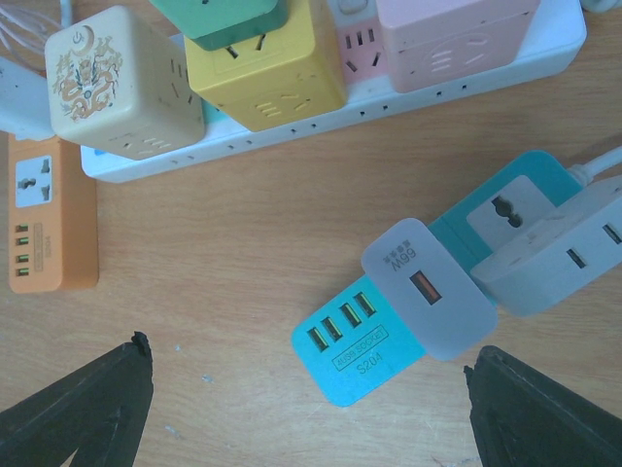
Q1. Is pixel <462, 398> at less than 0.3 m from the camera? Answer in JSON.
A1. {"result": true}

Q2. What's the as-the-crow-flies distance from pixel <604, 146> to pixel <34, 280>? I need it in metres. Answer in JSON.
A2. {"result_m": 0.356}

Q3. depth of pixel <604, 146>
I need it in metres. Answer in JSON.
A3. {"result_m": 0.194}

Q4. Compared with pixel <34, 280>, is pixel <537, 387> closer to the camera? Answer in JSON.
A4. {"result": true}

